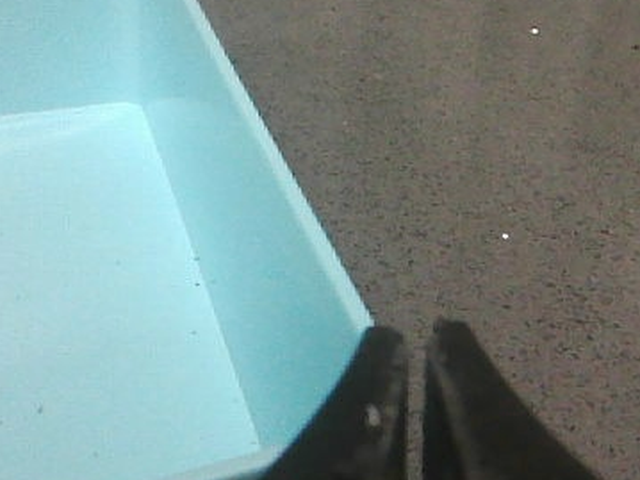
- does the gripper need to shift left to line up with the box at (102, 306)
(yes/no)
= Yes
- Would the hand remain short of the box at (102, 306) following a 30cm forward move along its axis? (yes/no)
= No
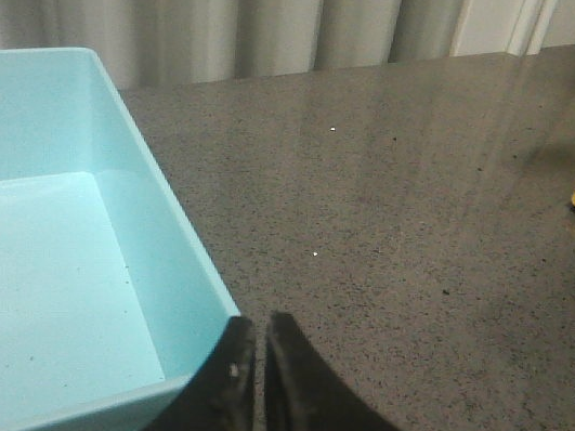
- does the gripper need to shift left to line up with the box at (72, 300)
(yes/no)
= Yes
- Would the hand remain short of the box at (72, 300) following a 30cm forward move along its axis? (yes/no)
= No
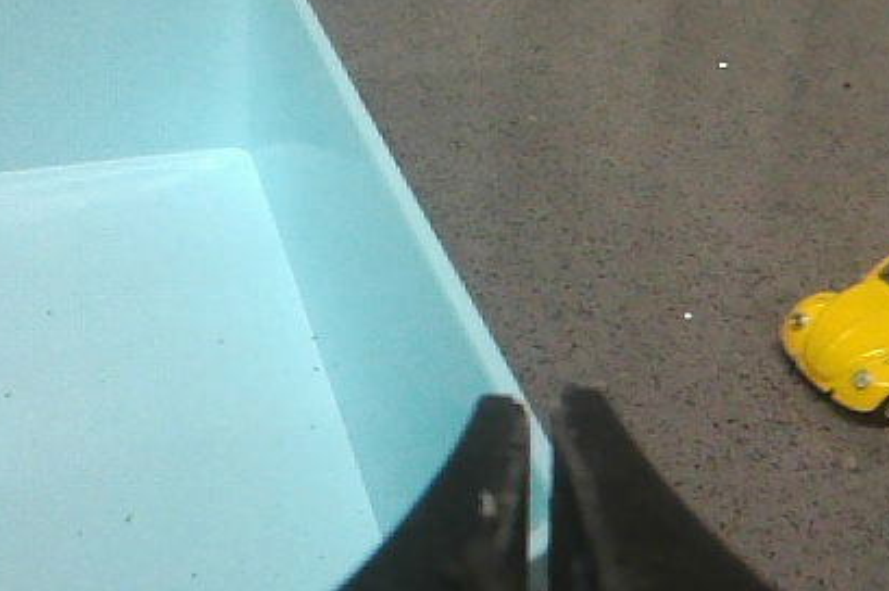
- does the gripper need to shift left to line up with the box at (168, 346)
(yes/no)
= Yes
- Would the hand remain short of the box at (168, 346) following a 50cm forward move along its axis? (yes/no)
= No
